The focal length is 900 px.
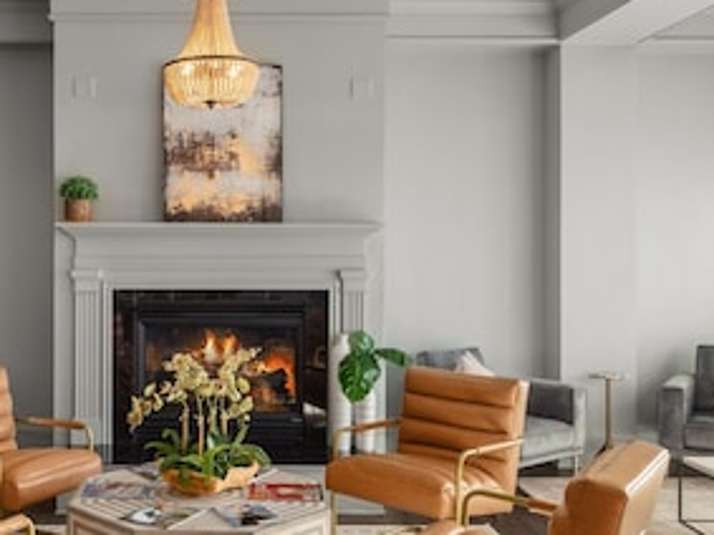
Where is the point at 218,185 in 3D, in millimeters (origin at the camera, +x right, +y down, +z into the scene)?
(-916, -537, 5801)

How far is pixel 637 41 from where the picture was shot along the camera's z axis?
22.4ft

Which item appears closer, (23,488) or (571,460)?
(23,488)

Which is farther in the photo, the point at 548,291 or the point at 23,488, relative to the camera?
the point at 548,291

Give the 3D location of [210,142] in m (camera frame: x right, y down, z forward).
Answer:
(-0.96, -0.82, 5.80)

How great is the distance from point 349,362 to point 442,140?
7.06 feet

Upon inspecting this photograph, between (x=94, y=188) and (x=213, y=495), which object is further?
(x=94, y=188)

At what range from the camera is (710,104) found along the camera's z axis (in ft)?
24.0

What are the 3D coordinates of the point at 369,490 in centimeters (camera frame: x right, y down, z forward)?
(5, 107, 436)

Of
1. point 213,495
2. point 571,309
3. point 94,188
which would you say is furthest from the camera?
point 571,309

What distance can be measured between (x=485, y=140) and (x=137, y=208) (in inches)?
109

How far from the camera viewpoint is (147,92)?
5.75m

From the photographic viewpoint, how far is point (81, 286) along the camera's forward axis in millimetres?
5576

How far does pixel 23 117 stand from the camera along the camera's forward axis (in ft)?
20.9

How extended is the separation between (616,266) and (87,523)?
469 cm

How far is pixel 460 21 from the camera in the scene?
663cm

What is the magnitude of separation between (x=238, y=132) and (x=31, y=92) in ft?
5.81

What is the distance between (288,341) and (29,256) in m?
2.12

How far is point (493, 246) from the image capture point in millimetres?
7049

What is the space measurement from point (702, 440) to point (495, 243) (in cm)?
192

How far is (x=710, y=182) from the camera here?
732 centimetres

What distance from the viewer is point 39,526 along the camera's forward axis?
477 cm

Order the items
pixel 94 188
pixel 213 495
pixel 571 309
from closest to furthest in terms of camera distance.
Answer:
pixel 213 495
pixel 94 188
pixel 571 309
